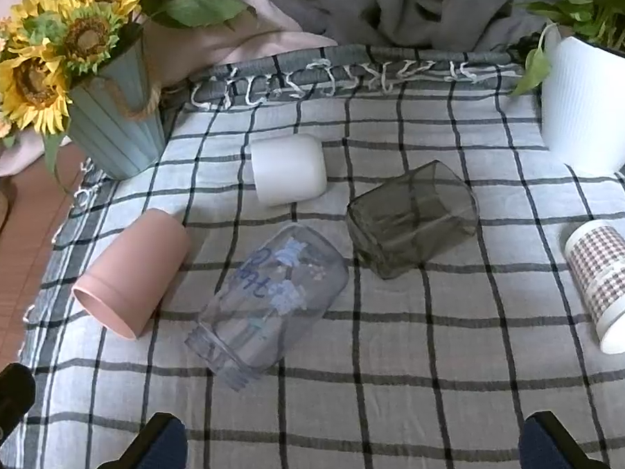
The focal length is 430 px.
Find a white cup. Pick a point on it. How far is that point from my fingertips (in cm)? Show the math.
Where the fingertips would meet: pixel (355, 413), depth ≈ 12.9 cm
White cup: pixel (289, 168), depth ≈ 36.9 cm
Ahead = object depth - fingertip depth = 36.9 - 12.9 = 24.0 cm
Right of the fingertips ≈ -5.7 cm
Down from the fingertips ≈ -15.1 cm
Distance = √(ahead² + right² + down²) = √(24.0² + (-5.7)² + (-15.1)²) = 28.9 cm
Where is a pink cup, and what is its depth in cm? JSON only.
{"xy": [124, 284], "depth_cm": 31.3}
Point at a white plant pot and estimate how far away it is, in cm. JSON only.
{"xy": [601, 99], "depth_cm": 31.5}
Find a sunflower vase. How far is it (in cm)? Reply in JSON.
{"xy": [112, 106], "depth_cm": 38.1}
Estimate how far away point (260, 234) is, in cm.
39.8
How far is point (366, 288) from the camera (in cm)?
35.5
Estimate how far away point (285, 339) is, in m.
0.292
